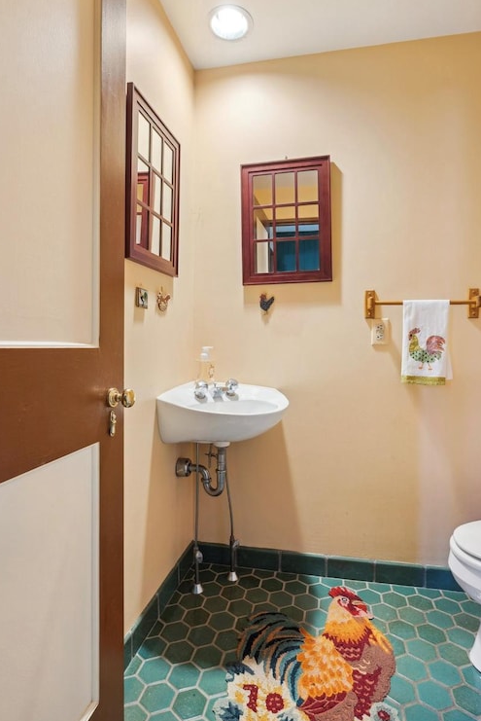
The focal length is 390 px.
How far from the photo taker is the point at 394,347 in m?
1.79

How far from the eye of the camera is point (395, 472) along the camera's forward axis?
1.83m

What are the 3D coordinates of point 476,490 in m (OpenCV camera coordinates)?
(1.05, 0.58, 1.76)

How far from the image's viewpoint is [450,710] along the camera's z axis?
1230 mm

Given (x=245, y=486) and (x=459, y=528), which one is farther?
(x=245, y=486)

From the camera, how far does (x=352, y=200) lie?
1.80m

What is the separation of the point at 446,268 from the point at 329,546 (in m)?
1.41

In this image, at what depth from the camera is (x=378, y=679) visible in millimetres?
1339

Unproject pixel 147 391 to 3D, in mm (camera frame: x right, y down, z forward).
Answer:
(-355, 114, 1515)

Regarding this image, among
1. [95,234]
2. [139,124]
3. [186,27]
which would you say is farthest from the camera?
[186,27]

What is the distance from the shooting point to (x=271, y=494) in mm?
1969

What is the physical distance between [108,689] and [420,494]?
1407mm

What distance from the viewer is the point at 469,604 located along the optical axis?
1705 mm

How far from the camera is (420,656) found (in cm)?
144

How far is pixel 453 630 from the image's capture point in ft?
5.11

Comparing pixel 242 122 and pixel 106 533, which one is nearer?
pixel 106 533

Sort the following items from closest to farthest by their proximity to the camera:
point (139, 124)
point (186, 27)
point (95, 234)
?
1. point (95, 234)
2. point (139, 124)
3. point (186, 27)

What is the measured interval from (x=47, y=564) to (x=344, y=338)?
1.44 m

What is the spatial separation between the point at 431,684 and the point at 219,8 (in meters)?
2.62

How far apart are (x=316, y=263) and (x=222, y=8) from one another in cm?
113

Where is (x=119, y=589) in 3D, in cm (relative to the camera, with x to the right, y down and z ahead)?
(-32, 59, 107)

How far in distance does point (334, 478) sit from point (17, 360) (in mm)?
1568

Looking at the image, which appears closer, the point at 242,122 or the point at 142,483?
the point at 142,483
